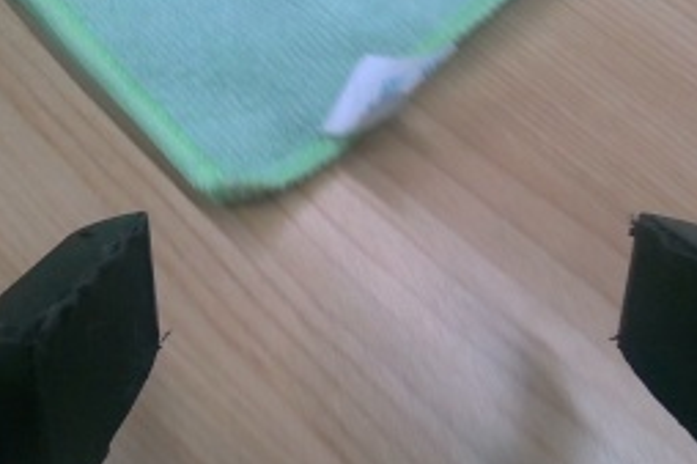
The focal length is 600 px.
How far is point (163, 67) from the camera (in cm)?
16.1
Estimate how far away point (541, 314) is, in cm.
13.1
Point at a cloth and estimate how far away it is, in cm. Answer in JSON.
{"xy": [292, 6], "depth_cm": 16.8}
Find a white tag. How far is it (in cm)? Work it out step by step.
Position in the image: (380, 91)
Endpoints: (359, 60), (400, 101)
Span in pixels = sqrt((400 - 359)^2 + (101 - 60)^2) = 58 px
True span: about 1.4 cm
Distance = focal length * true span / span in pixels = 600 * 1.4 / 58 = 14.5 cm
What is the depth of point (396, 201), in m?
0.145
